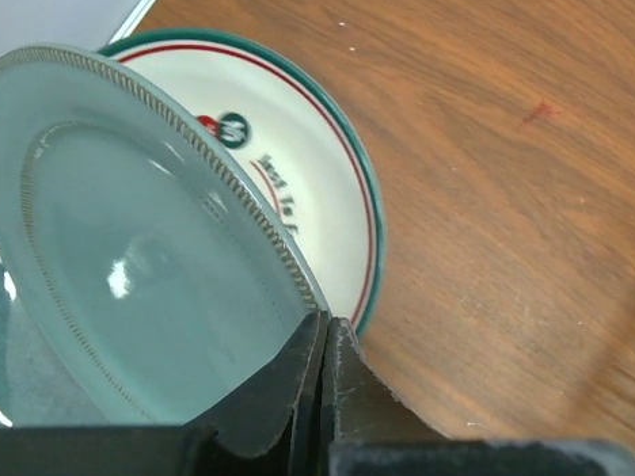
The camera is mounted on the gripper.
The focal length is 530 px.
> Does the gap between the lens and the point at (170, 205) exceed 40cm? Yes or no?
no
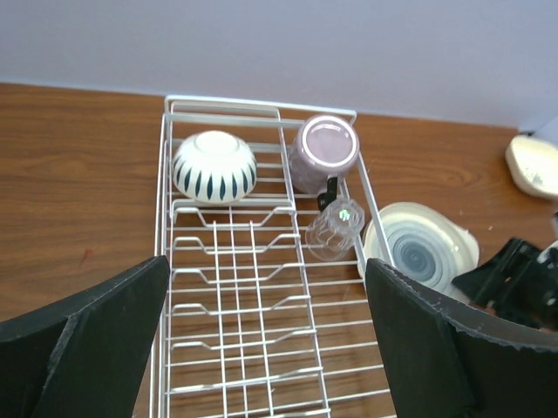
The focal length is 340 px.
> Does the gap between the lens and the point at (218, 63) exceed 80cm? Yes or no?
no
